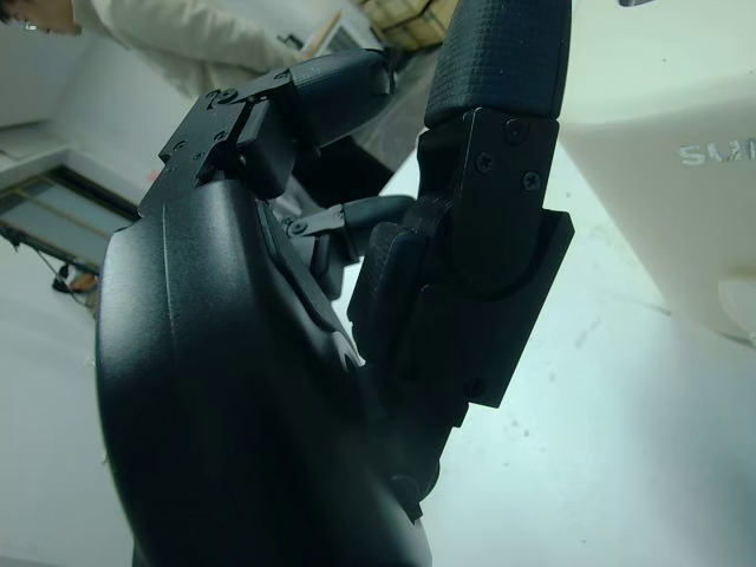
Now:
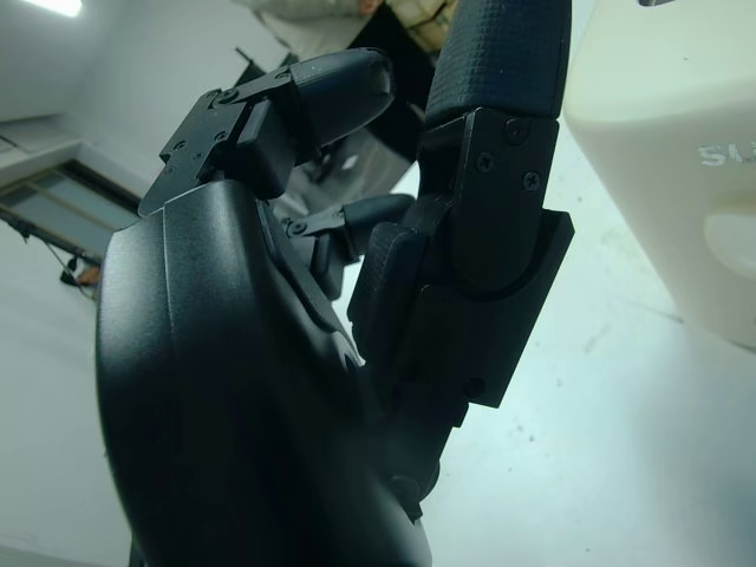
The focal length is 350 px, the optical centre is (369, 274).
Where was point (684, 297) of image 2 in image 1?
[671, 290]
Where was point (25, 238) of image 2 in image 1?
[15, 246]
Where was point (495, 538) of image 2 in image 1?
[493, 532]
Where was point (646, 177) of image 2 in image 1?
[629, 176]
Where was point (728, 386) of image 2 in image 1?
[717, 377]
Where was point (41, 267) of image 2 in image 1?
[33, 275]
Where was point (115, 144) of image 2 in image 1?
[104, 149]
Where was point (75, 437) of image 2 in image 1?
[72, 445]
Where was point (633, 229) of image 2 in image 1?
[619, 226]
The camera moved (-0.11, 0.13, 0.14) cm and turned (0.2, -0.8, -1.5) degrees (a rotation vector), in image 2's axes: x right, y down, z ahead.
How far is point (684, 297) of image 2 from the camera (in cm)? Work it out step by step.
Match in image 1: (671, 290)
Lens distortion: small
Without the rotation = (671, 290) rotated by (-0.2, 0.8, 1.5) degrees = (679, 299)
Disparity in x = 679 - 684 = -5 px, too small to triangulate
Depth by eye ≈ 15.1 cm
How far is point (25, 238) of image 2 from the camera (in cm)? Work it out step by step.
Match in image 1: (15, 246)
Lens distortion: small
Without the rotation = (15, 246) rotated by (-0.2, 0.8, 1.5) degrees = (26, 239)
Disparity in x = 26 - 25 = 1 px, too small to triangulate
Depth by eye ≈ 209.8 cm
